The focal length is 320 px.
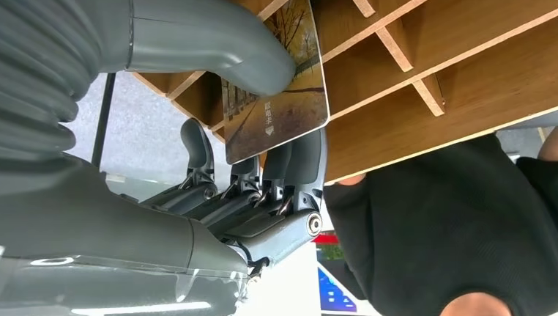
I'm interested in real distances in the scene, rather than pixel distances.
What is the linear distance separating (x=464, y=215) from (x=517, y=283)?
13.9cm

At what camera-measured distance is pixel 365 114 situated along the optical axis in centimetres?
16.6

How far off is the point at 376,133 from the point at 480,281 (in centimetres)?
53.3

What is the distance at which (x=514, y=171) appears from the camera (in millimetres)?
614

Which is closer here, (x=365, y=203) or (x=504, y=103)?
(x=504, y=103)

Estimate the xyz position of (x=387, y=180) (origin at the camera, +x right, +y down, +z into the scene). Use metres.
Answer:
(0.225, 0.047, 0.647)

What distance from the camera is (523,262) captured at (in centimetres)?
54.1

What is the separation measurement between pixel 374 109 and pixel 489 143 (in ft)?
2.048

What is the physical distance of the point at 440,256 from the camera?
0.565 metres

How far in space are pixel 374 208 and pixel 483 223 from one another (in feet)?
0.651

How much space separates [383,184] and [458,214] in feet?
0.490

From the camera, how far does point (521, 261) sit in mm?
541

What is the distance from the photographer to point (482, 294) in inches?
20.62

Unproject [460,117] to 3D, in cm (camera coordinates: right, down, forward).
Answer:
(7.8, -1.7, 13.1)

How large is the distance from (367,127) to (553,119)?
0.398m

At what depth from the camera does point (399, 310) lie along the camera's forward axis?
588 millimetres

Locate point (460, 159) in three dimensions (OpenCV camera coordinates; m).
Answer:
(0.366, 0.003, 0.616)

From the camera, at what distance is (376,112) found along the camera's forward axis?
16.1cm

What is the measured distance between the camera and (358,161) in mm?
162

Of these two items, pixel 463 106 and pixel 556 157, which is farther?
pixel 556 157
